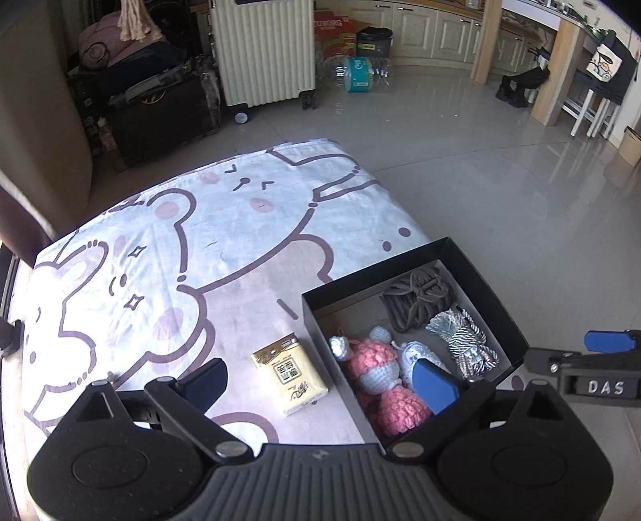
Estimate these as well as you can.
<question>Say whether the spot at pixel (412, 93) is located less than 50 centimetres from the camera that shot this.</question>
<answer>no</answer>
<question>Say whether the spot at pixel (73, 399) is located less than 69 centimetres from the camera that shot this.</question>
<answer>yes</answer>
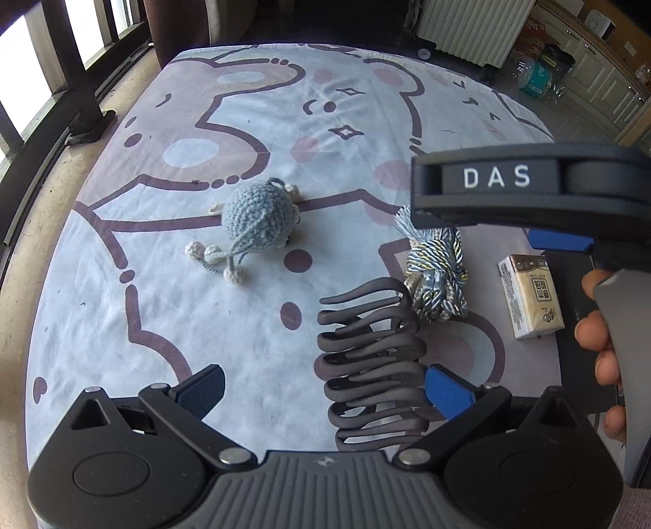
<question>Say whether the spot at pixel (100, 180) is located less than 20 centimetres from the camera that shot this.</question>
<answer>no</answer>
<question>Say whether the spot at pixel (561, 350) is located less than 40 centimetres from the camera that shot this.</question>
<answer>yes</answer>
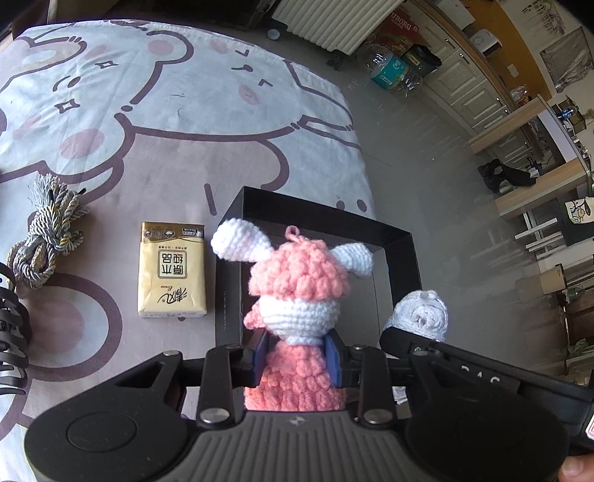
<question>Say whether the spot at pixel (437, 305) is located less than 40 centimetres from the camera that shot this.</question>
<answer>yes</answer>
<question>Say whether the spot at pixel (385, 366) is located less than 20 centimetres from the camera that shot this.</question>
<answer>yes</answer>
